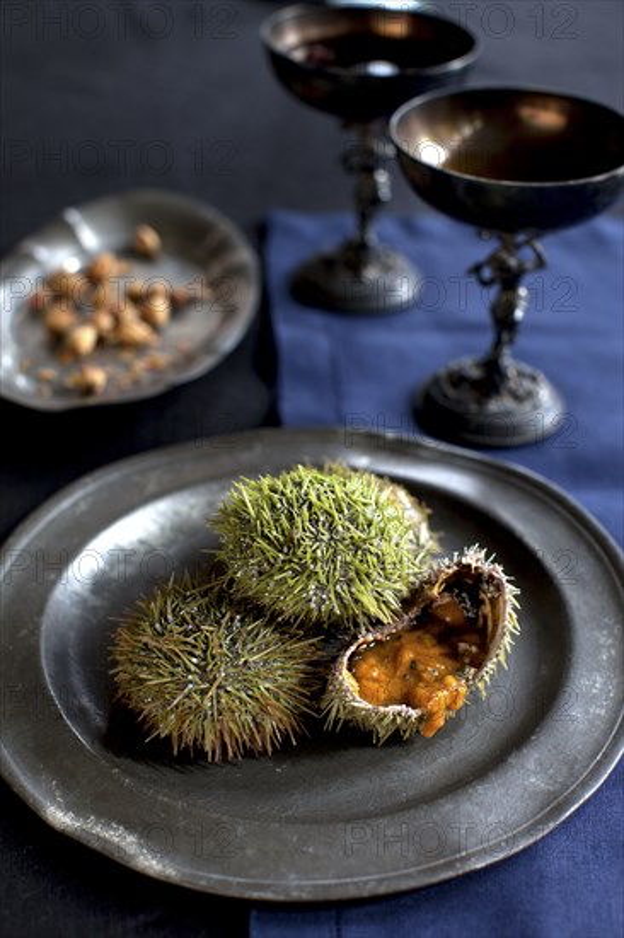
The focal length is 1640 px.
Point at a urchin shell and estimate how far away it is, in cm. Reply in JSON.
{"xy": [324, 544], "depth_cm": 58.0}
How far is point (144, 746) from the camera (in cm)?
58.1
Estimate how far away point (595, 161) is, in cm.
72.5
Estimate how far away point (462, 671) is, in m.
0.577
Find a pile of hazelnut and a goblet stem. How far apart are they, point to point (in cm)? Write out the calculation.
Pile of hazelnut: pixel (106, 312), depth ≈ 80.8 cm
Goblet stem: pixel (495, 376), depth ≈ 75.7 cm
Offset in the image plane ≈ 18.9 cm
Depth offset = 80.8 - 75.7 = 5.1 cm
Straight-line distance = sqrt(offset in the image plane^2 + depth offset^2) = sqrt(18.9^2 + 5.1^2) = 19.6 cm
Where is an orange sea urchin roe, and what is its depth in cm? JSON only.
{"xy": [421, 664], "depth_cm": 58.2}
